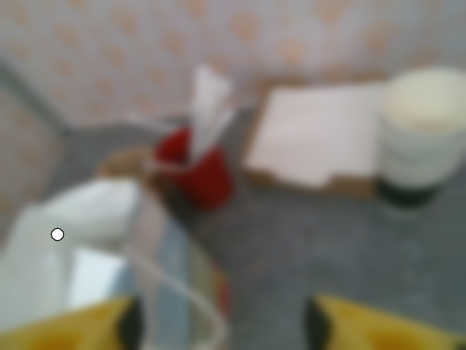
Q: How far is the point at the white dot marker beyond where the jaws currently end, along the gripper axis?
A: 195 mm
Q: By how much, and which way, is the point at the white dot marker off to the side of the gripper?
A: Left 165 mm
